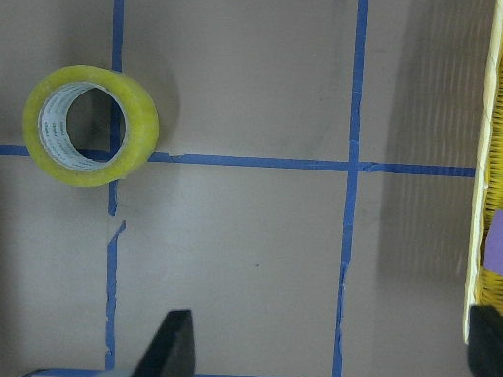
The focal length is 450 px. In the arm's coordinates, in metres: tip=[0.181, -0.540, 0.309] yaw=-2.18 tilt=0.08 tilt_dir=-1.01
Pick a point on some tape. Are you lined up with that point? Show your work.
Tape: at (53, 151)
Where the gripper would land: (299, 202)
Offset right in the picture ≈ -0.227 m
Offset up in the picture ≈ 0.058 m
Picture right, in the arm's axes = (cos(yaw), sin(yaw)) = (cos(-2.18), sin(-2.18)) = (-0.572, -0.820)
Picture up, in the arm's axes = (-sin(yaw), cos(yaw)) = (0.820, -0.572)
Move = offset right * picture right + offset up * picture up = -0.227 * (-0.572, -0.820) + 0.058 * (0.820, -0.572) = (0.177, 0.153) m
Target = tip + move = (0.181, -0.540) + (0.177, 0.153) = (0.358, -0.387) m
Distance to move = sqrt(0.177^2 + 0.153^2) = 0.234 m
Lined up (within 0.02 m)? 0.234 >= 0.02, so no
